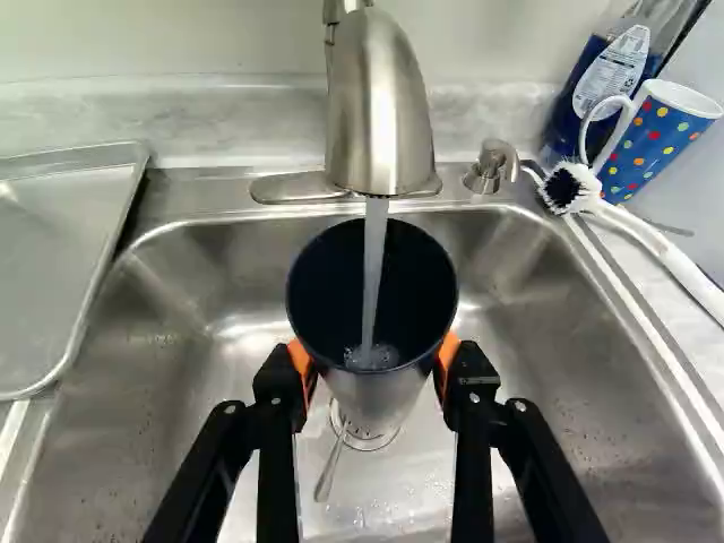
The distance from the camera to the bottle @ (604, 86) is 33.5 centimeters.
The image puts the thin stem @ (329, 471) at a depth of 37.3 centimeters.
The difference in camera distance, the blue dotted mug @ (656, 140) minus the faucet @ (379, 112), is 19.0 centimeters.
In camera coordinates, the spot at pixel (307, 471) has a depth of 37.1 centimeters.
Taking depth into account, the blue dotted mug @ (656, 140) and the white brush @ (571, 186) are 9.3 centimeters apart.
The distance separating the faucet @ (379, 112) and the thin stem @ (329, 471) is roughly 42.8 centimeters.
